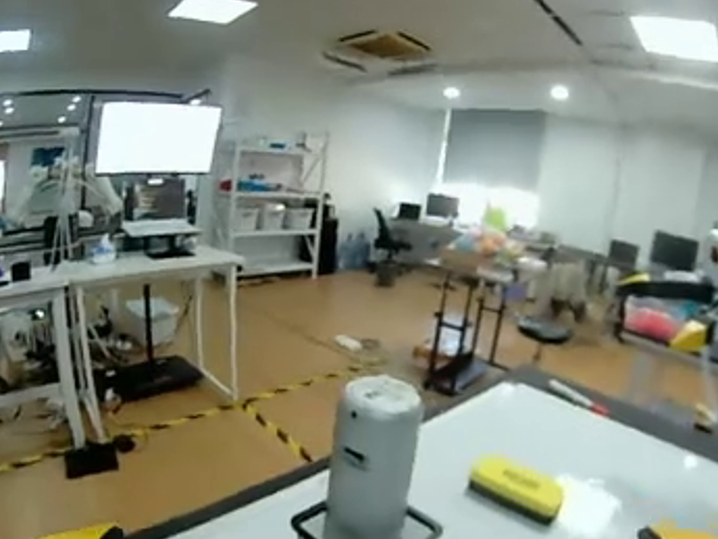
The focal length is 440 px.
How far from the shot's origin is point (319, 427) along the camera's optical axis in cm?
197.5

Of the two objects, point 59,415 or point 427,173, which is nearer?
point 59,415

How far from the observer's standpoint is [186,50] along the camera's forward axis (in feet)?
13.810

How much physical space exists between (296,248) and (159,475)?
3.966 meters

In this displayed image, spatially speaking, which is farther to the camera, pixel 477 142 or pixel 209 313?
pixel 477 142

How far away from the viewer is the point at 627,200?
164.78 inches

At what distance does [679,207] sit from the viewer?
3.786m

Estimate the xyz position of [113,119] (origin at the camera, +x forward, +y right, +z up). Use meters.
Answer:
(1.787, -1.159, 0.757)

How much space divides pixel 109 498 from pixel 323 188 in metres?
4.281

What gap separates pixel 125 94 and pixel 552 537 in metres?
5.961

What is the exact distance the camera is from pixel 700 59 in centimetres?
238.4

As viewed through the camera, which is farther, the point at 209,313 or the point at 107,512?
the point at 209,313

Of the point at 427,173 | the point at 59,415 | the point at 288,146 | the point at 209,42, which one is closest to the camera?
the point at 59,415

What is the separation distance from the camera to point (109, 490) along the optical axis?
131.9cm

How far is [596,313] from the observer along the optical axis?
407.7cm

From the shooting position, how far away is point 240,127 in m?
4.599

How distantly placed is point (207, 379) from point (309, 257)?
3141 mm

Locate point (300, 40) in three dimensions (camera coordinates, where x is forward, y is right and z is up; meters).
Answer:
(4.029, -0.607, 2.346)

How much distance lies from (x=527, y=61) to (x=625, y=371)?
299.3 cm

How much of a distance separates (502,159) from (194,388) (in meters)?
4.492

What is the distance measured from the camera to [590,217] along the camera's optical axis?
4.486 meters

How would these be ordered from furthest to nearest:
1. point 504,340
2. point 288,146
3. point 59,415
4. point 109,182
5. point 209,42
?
point 288,146 → point 209,42 → point 504,340 → point 109,182 → point 59,415

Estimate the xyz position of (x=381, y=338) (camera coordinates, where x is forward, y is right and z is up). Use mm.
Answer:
(3317, 173, -521)
